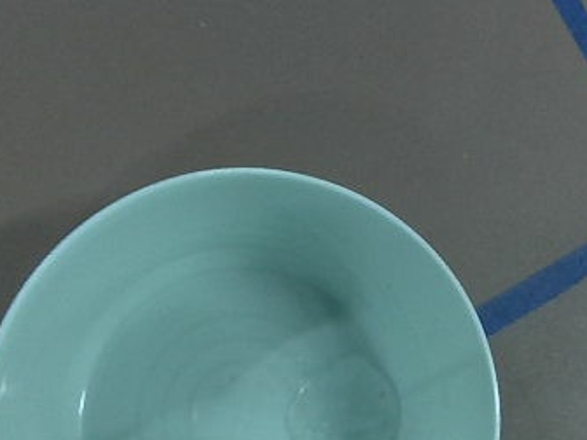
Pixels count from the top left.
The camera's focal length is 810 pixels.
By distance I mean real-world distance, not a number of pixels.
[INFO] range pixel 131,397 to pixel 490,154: 13.2 centimeters
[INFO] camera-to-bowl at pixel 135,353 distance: 22.5 centimeters
